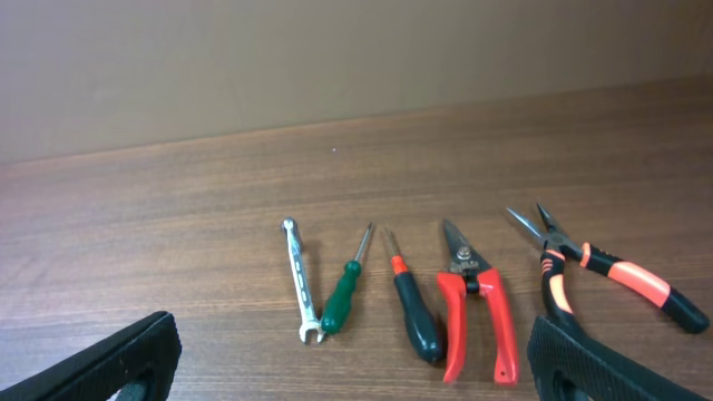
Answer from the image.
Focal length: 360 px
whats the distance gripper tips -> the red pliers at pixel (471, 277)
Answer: 225 mm
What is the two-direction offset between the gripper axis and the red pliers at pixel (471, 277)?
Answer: right: 96 mm and down: 110 mm
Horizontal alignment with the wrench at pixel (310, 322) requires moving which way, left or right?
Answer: left
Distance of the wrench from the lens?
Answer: 286 mm
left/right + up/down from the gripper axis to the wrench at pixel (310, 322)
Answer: left: 35 mm and down: 136 mm
